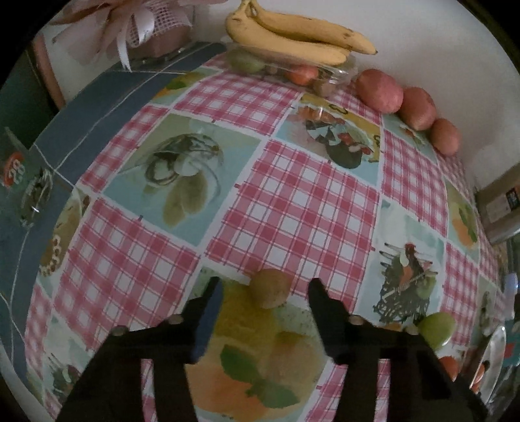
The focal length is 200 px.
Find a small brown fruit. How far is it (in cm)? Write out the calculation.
Pixel: (270, 288)
Opposite edges: (249, 283), (289, 293)
Size in pixels = √((289 - 249)² + (293 - 283)²) = 41 px
Actual size ≈ 2.5 cm
Distance = focal length × actual size / size in pixels = 200 × 2.5 / 41 = 12.2 cm
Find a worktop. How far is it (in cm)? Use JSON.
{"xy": [292, 201], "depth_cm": 15.6}
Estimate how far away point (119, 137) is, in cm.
16.0
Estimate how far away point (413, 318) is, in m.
0.134
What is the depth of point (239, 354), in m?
0.114
